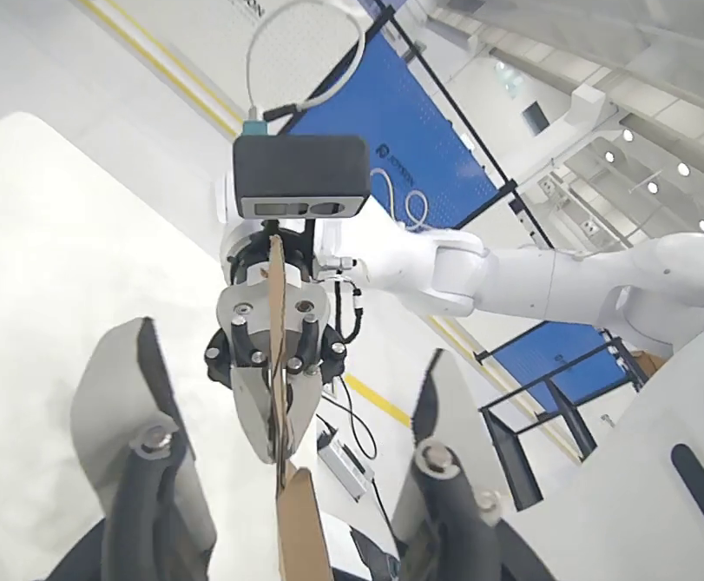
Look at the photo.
How much distance separates the camera from pixel <310, 204>?
(A) 0.4 m
(B) 0.2 m
(C) 0.8 m
(B) 0.2 m
Which of these is closer to the viewer: pixel <700, 468> or pixel <486, 174>?
(A) pixel <700, 468>
(B) pixel <486, 174>
(A) pixel <700, 468>
Pixel <608, 30> or pixel <332, 49>: which one is farther away from the camera?
(A) pixel <332, 49>
(B) pixel <608, 30>
(B) pixel <608, 30>
Camera-to-pixel <508, 102> range?
(A) 3.9 m
(B) 2.6 m
(C) 5.8 m
(D) 8.7 m
(C) 5.8 m
What distance is there between pixel <700, 468> and pixel <508, 102>?
(A) 9.3 m
(B) 4.3 m
(C) 13.7 m
(D) 6.3 m
(D) 6.3 m
Quick one: depth of pixel <667, 469>? Round it.
0.4 m
